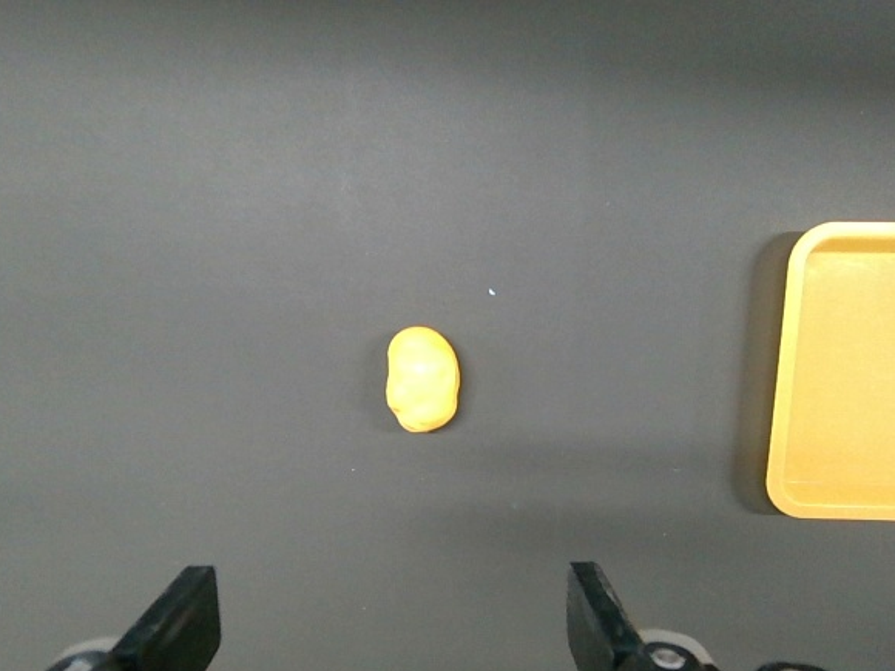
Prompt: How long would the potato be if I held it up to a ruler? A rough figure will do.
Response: 9cm.

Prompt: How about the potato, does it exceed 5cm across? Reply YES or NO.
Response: YES.

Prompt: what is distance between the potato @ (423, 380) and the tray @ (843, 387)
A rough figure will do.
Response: 39cm.

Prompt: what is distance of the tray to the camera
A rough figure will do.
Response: 55cm.

